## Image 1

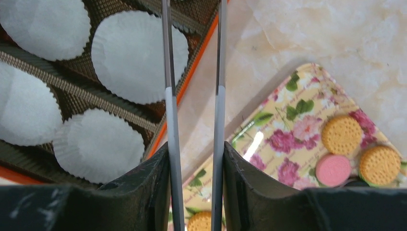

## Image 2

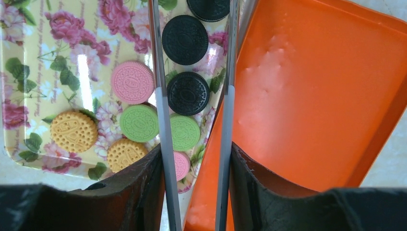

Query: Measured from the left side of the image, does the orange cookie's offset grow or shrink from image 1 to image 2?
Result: Shrink.
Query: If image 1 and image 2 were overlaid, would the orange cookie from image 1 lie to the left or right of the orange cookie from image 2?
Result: Right.
